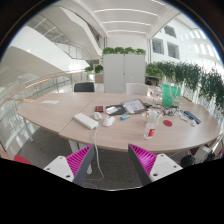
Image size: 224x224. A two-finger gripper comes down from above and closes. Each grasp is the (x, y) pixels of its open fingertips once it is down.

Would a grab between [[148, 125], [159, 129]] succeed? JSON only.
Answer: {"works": false, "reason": "slips"}

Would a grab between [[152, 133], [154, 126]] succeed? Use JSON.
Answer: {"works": true}

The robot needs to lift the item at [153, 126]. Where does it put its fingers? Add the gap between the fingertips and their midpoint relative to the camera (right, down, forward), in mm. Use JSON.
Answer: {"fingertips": [[144, 125], [156, 132]], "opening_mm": 87, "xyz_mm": [218, 100, 470]}

